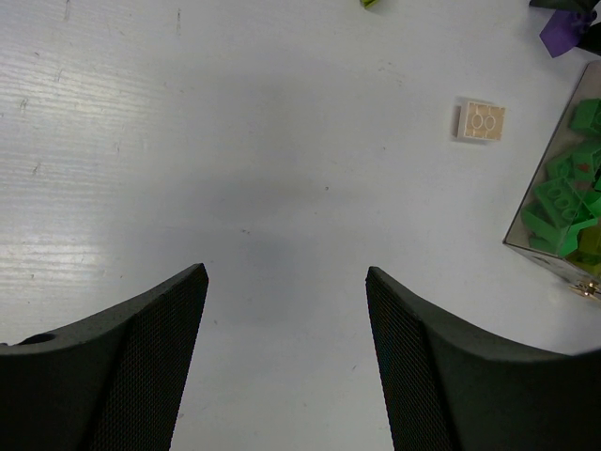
Input: Do you think the spot at x=584, y=101 or the spot at x=208, y=114 is closer to the camera?
Output: The spot at x=208, y=114.
Input: Guess how far the spot at x=226, y=318 is from the lens.
Output: 0.295 meters.
Input: Give the depth of the spot at x=396, y=252 relative to the camera.
Output: 0.346 meters.
Input: Tell me if the spot at x=115, y=130 is nearer to the camera than 0.19 meters.
Output: No.
Input: More than 0.1 meters between the camera and the spot at x=84, y=364?
Output: No.
Input: From this vantage point, how far off is the spot at x=238, y=126?
Output: 0.269 meters.
